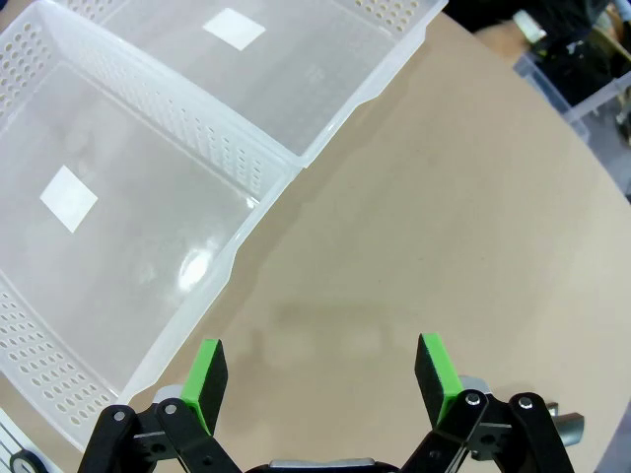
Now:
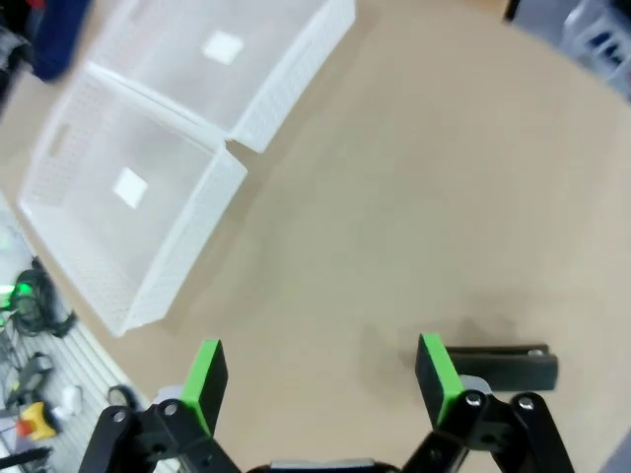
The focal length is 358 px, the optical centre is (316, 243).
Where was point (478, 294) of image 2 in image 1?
[512, 362]
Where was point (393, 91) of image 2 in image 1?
[447, 140]
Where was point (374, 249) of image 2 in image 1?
[424, 321]
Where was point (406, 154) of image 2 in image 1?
[459, 215]
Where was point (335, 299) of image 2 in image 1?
[379, 378]
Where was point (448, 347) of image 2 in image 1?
hidden
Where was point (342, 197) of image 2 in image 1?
[392, 257]
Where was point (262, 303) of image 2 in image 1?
[284, 386]
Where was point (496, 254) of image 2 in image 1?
[528, 324]
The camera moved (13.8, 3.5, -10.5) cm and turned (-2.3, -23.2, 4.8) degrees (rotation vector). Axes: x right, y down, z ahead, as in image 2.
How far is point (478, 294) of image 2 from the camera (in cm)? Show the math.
Same point in image 1: (512, 362)
Lens distortion: too large to triangulate
Depth: about 29.3 cm
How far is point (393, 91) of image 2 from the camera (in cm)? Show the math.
Same point in image 1: (447, 140)
Lens distortion: too large to triangulate
Depth: about 33.0 cm
